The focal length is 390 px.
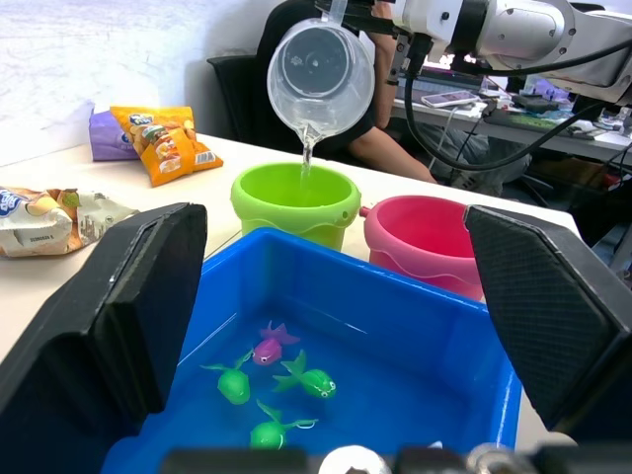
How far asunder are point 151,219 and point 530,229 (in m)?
0.074

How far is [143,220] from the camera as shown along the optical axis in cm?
7.6

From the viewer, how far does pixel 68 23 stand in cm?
61.2

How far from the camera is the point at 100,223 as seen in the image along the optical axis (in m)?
0.412

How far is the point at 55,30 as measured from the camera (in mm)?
599

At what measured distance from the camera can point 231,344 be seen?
28.2cm

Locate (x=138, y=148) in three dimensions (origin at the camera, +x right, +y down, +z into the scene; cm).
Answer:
(-26.3, -12.9, 57.8)

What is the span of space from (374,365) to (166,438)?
14.4 cm

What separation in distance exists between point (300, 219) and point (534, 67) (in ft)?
0.744

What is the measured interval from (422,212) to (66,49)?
0.629m

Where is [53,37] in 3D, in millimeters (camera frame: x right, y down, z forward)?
(-408, -309, 600)

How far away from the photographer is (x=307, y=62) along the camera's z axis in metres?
0.336

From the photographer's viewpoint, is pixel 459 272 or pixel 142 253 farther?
pixel 459 272

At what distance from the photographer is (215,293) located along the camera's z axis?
260mm

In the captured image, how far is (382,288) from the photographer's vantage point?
264mm

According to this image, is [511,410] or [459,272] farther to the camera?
[459,272]

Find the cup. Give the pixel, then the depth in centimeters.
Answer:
(322, 77), 33.9 centimeters

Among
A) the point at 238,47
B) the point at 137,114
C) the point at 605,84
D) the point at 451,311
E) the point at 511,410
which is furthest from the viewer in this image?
the point at 238,47
